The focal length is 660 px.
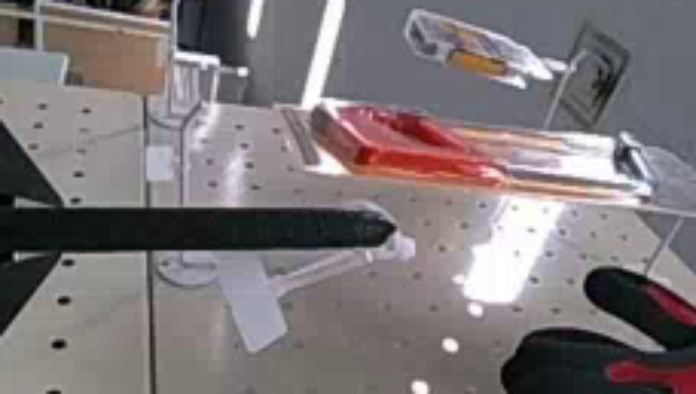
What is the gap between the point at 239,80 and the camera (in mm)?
6183

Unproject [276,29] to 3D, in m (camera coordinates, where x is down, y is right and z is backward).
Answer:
(-1.405, -0.605, -5.597)

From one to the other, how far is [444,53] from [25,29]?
5025mm

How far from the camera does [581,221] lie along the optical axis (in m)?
0.53

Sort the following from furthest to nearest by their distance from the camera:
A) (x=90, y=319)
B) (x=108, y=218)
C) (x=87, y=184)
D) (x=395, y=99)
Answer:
1. (x=395, y=99)
2. (x=87, y=184)
3. (x=90, y=319)
4. (x=108, y=218)

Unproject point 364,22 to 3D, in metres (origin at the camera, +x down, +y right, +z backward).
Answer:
(-1.003, 0.093, -3.868)

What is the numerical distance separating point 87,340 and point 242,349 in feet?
0.23

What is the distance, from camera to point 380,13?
365.8 centimetres

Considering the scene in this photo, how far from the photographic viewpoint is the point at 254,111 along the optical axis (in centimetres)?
54.6

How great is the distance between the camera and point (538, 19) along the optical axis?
2362 millimetres

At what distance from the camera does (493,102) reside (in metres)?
2.59

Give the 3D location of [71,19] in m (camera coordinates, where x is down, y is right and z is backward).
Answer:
(-1.189, -1.855, -4.435)

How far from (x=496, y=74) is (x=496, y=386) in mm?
263

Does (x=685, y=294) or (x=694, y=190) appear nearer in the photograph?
(x=694, y=190)

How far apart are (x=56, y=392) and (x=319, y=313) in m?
0.14

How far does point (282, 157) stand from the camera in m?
0.49

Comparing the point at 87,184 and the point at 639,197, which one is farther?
the point at 87,184

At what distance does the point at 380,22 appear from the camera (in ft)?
11.98

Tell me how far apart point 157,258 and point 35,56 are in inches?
13.34

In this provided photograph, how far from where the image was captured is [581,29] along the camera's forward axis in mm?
2143

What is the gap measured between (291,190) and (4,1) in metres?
5.14

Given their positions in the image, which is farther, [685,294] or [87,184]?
[685,294]

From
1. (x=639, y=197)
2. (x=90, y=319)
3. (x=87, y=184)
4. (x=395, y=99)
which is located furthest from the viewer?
(x=395, y=99)
